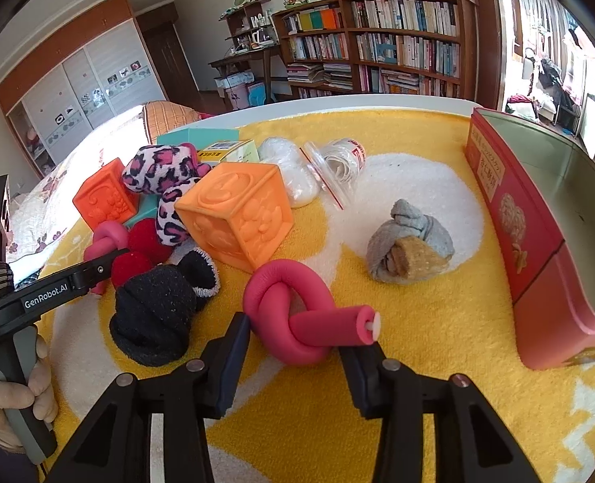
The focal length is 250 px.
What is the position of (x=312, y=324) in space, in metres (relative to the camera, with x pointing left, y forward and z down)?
(-0.006, 0.094, 0.033)

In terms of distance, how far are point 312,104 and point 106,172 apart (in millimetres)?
398

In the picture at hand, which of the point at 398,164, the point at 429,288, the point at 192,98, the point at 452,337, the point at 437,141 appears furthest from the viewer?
the point at 192,98

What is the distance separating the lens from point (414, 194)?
18.9 centimetres

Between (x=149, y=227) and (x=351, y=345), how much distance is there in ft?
0.57

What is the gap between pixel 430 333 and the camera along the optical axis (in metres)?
0.11

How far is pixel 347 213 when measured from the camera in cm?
18.7

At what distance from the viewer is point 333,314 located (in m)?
0.09

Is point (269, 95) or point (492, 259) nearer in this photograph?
point (492, 259)

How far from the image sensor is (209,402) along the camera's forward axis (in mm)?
63

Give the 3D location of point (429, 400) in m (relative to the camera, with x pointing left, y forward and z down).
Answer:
(-0.046, 0.062, 0.054)

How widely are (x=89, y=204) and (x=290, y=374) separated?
228mm

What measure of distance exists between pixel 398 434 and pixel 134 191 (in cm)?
25.1

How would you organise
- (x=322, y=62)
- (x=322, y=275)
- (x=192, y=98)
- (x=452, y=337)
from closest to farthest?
1. (x=452, y=337)
2. (x=322, y=275)
3. (x=322, y=62)
4. (x=192, y=98)

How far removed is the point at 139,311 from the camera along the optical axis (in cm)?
10.7

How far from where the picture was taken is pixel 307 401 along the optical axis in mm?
101

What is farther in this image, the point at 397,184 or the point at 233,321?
the point at 397,184

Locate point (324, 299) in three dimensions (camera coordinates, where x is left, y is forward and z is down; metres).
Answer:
(-0.012, 0.111, 0.027)

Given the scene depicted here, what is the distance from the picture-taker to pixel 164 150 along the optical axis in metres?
0.16

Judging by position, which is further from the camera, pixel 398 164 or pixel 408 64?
pixel 408 64

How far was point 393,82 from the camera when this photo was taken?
1281 millimetres

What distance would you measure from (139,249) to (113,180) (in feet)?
0.24

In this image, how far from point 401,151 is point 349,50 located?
65.68 inches
